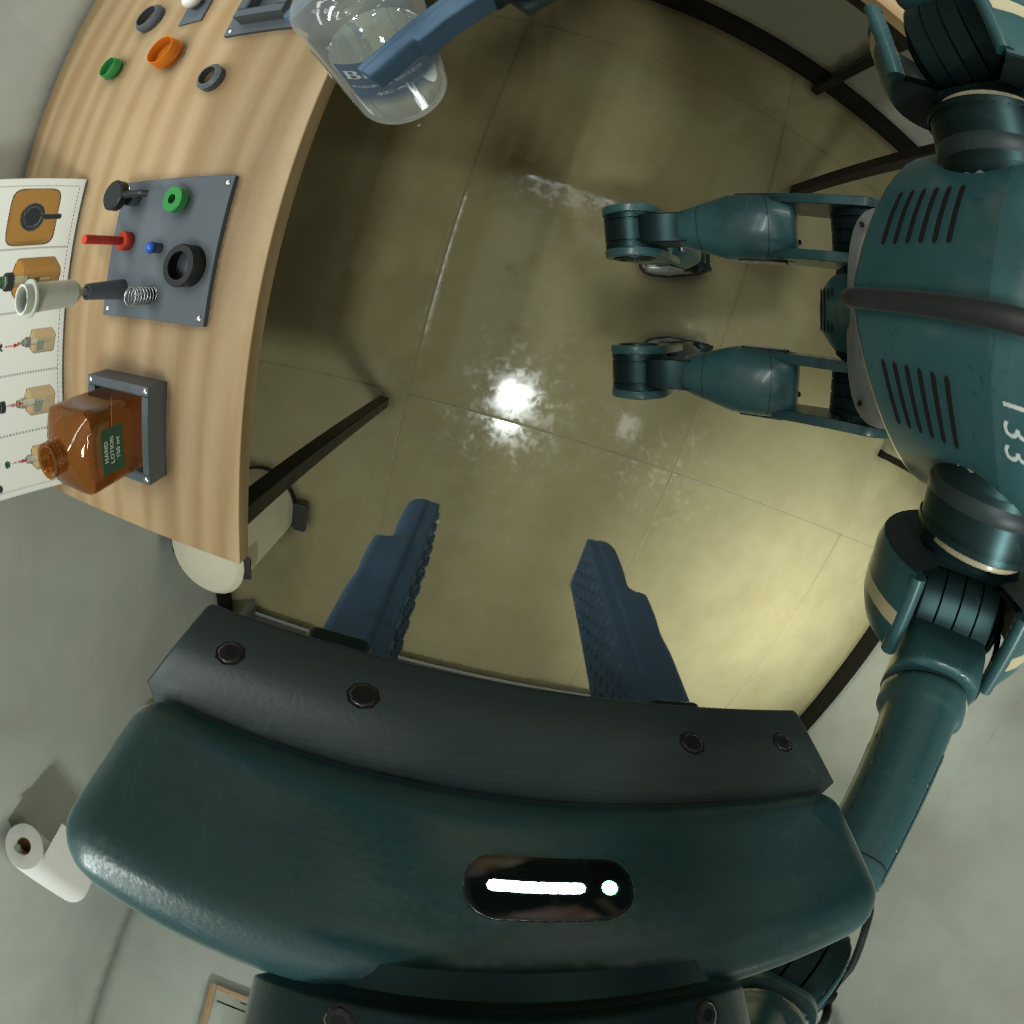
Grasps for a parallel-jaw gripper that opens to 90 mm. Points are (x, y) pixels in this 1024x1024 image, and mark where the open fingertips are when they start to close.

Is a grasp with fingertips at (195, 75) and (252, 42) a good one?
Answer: No

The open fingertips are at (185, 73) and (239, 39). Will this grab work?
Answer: No

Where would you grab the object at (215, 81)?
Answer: [[196, 97], [229, 60]]

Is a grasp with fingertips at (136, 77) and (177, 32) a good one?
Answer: No

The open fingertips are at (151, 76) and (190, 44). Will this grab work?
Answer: Yes

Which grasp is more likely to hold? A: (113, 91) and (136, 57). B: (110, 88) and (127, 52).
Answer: B

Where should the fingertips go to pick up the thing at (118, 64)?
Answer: [[104, 86], [126, 53]]

